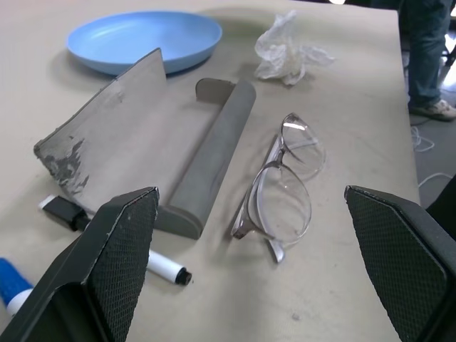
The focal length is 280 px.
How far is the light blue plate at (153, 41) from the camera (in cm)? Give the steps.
Real size: about 17.6 cm
Opposite edges: (67, 45), (219, 39)
Size in the image = sqrt((219 - 67)^2 + (45 - 39)^2) = 152 px
Depth = focal length * real size / size in the image = 280 * 17.6 / 152 = 32.4 cm
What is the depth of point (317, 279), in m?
0.139
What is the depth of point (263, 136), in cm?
22.5
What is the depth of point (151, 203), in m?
0.096
